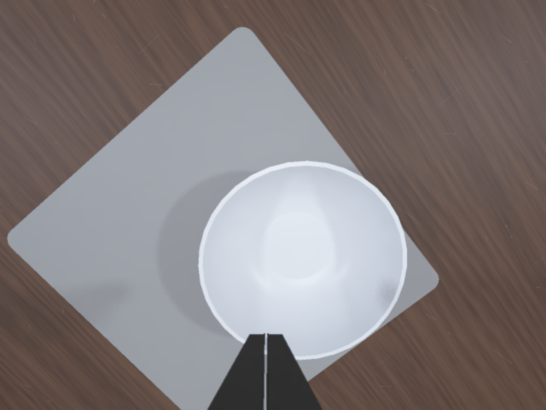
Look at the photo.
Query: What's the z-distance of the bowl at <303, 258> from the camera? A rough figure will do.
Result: About 28 cm.
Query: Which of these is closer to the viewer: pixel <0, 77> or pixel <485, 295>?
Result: Pixel <0, 77>.
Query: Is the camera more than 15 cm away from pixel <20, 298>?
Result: Yes.
